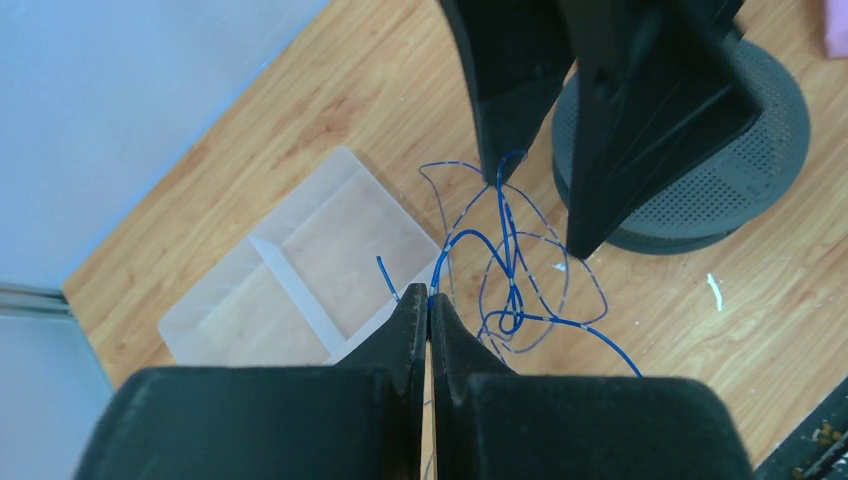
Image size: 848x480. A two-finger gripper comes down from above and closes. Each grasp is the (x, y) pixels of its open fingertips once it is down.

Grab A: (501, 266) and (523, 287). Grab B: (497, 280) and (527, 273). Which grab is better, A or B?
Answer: B

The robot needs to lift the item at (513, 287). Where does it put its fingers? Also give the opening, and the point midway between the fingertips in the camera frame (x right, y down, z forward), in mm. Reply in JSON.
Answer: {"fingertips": [[474, 258], [531, 261]], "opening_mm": 58, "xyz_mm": [73, 16, 443]}

